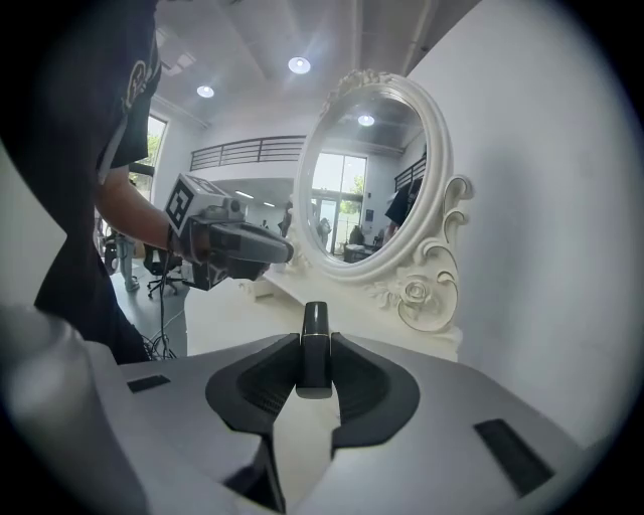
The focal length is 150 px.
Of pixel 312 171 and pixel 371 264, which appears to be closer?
pixel 371 264

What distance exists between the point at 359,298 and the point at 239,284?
451 millimetres

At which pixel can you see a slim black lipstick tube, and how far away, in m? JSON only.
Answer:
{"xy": [314, 343], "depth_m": 0.105}

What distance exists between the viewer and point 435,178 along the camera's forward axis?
234 mm

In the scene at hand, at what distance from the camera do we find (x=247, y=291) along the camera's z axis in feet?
1.746

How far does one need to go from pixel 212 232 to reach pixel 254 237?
60 mm

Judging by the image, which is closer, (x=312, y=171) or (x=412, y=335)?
(x=412, y=335)

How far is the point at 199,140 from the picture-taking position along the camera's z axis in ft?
11.766

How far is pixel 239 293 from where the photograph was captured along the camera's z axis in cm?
56.6

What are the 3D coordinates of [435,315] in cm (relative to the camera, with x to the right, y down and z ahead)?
(22.1, 11.1, 24.9)

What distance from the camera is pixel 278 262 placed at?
0.181 metres

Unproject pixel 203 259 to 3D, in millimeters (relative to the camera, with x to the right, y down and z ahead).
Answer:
(-160, 0, 177)

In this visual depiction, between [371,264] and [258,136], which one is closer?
[371,264]

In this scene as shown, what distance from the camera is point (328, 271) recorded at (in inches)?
18.52

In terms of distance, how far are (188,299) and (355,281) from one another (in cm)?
58.1

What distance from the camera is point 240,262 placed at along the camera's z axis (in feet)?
0.684

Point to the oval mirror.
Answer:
(367, 182)

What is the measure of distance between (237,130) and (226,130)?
46.0 centimetres

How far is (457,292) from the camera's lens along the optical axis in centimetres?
22.0
